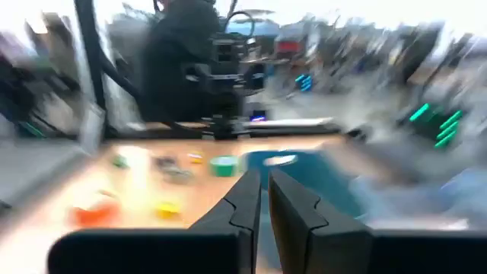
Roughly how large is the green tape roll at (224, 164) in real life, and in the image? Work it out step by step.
Physical size ~ 6.3 cm
Edge pixels: (210, 166), (237, 166)
Apparent size = 237 - 210 = 27 px
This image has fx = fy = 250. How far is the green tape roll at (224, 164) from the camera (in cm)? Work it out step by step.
Distance = focal length * physical size / apparent size = 250 * 6.3 / 27 = 58.3 cm
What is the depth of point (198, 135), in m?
0.76
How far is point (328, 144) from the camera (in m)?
0.74
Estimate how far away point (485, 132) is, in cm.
230.0
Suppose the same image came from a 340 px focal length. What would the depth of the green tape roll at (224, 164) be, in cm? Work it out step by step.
Distance = focal length * physical size / apparent size = 340 * 6.3 / 27 = 79.3 cm
